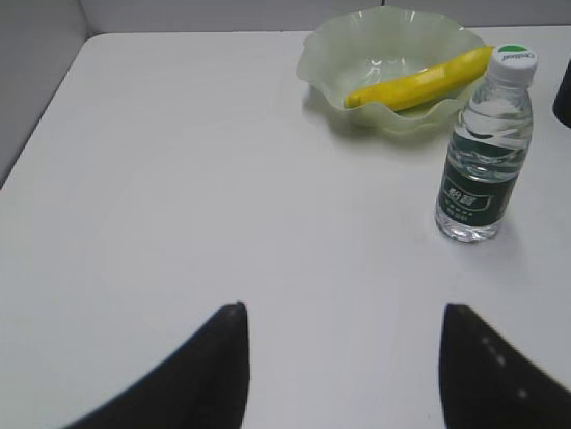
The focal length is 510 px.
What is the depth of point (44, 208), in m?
0.476
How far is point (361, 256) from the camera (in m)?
0.438
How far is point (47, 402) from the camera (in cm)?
35.2
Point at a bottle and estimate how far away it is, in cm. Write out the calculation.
Pixel: (490, 139)
Edge pixels: (452, 131), (526, 154)
Apparent span = √((526 - 452)² + (154 - 131)²) = 77 px
True span ≈ 5.5 cm
Depth = focal length · true span / apparent span = 510 · 5.5 / 77 = 36.4 cm
